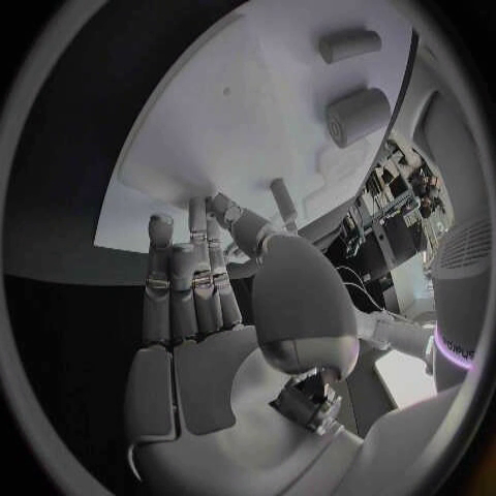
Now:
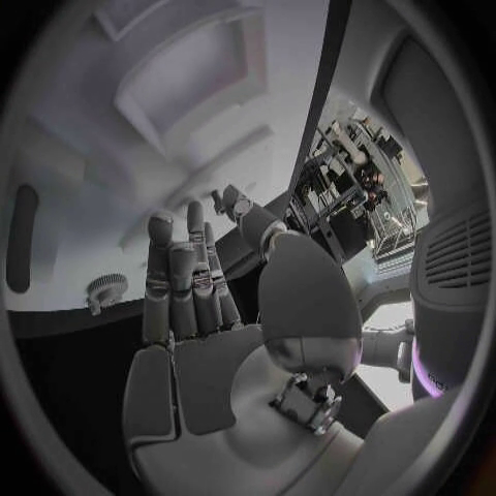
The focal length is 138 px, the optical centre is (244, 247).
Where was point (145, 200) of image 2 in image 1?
[298, 197]
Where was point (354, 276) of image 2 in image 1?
[404, 286]
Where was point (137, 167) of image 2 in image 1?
[307, 183]
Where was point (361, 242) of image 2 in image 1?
[411, 249]
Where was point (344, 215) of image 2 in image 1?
[397, 220]
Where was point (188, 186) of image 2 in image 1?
[316, 193]
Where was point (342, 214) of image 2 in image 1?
[395, 219]
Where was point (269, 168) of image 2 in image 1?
[349, 186]
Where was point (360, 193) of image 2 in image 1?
[413, 199]
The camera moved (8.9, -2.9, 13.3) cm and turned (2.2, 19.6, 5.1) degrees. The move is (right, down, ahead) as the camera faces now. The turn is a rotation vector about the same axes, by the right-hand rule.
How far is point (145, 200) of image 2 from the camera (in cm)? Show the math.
In image 1: (298, 197)
Lens distortion: too large to triangulate
Depth: about 9.4 cm
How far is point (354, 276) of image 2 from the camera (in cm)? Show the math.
In image 1: (404, 286)
Lens distortion: too large to triangulate
Depth: about 282.3 cm
